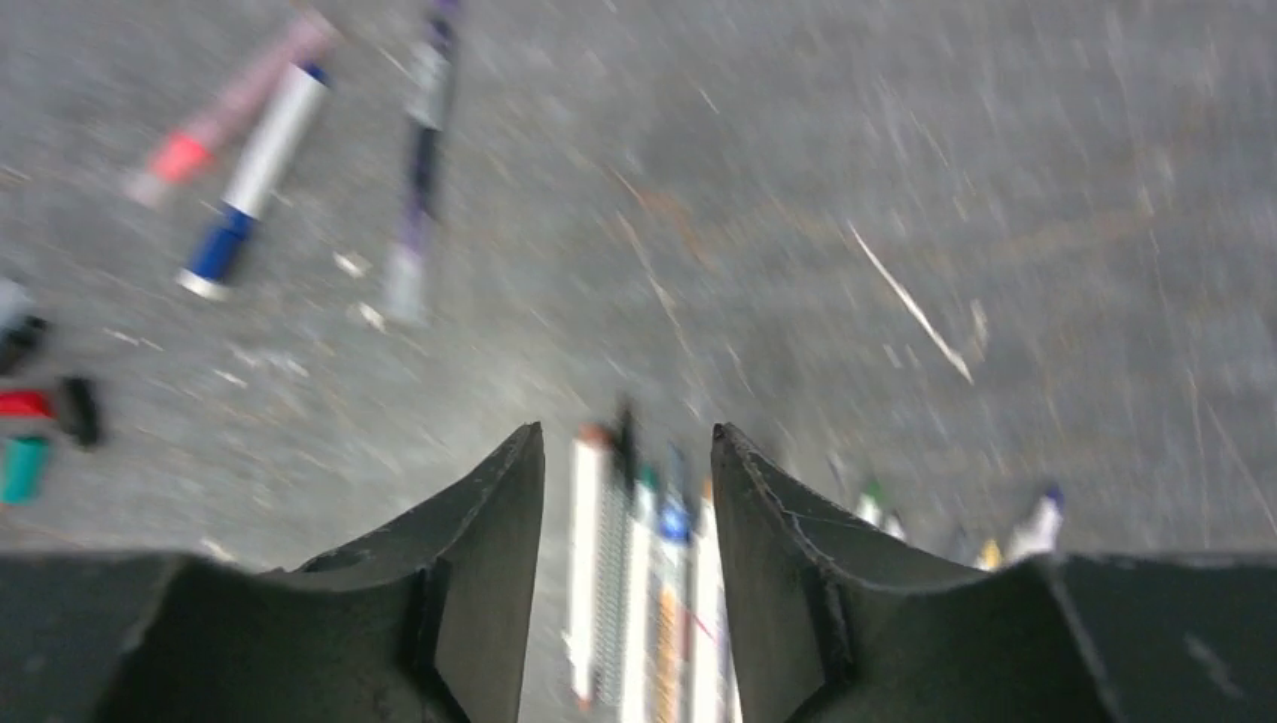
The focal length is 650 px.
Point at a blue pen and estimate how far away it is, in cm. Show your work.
Location: (303, 86)
Edges: (198, 294), (315, 67)
Size in pixels = √((315 − 198)² + (294 − 67)²) = 255 px
True size ≈ 11.2 cm
Depth = focal length × true size ÷ size in pixels = 650 × 11.2 ÷ 255 = 28.5 cm
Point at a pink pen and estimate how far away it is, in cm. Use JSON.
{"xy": [188, 149], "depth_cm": 28.7}
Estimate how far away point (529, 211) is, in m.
0.269
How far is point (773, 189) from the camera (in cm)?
25.3
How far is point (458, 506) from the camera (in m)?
0.095
